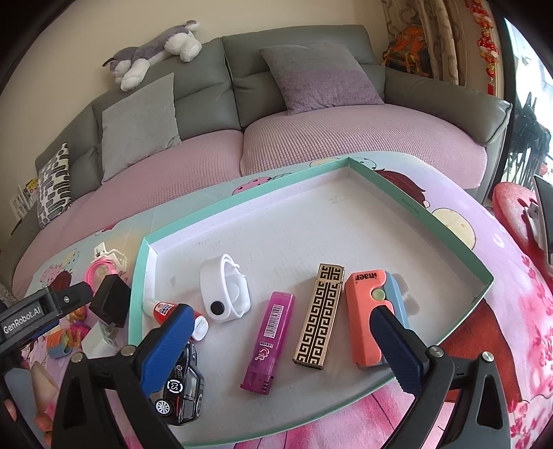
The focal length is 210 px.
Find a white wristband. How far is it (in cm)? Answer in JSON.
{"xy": [225, 288], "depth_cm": 13.6}
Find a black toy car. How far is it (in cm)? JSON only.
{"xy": [183, 390], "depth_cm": 10.6}
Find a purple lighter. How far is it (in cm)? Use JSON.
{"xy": [268, 342], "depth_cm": 13.7}
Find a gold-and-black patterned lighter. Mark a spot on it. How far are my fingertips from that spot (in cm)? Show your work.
Where the fingertips would meet: pixel (281, 302), depth: about 12.9 cm
Gold-and-black patterned lighter: pixel (320, 316), depth: about 13.8 cm
Forward = object depth - fingertip depth = 13.8 - 12.9 = 0.9 cm
Right of the fingertips: about 2.6 cm
Down from the fingertips: about 1.3 cm
Total distance = sqrt(forward^2 + right^2 + down^2) = sqrt(0.9^2 + 2.6^2 + 1.3^2) = 3.0 cm
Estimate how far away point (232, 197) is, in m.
0.243
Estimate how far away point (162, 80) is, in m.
0.609
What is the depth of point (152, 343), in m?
0.069
